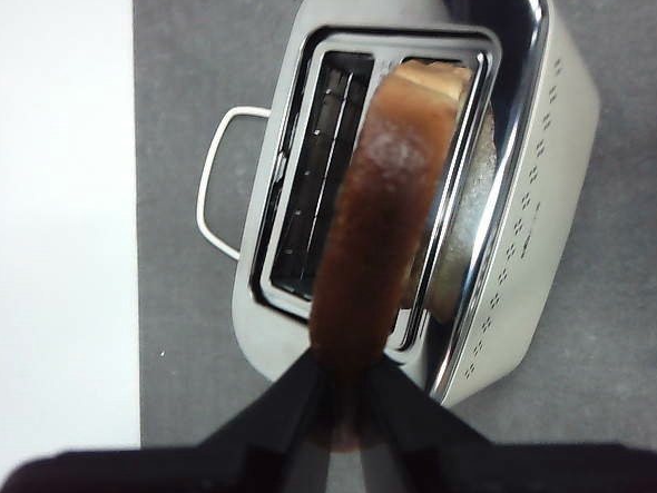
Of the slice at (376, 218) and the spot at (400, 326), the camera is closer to the slice at (376, 218).
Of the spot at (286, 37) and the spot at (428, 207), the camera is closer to the spot at (428, 207).
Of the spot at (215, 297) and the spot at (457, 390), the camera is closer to the spot at (457, 390).
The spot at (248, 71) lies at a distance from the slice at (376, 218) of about 52.4 cm.
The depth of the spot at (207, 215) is 62.0 cm.
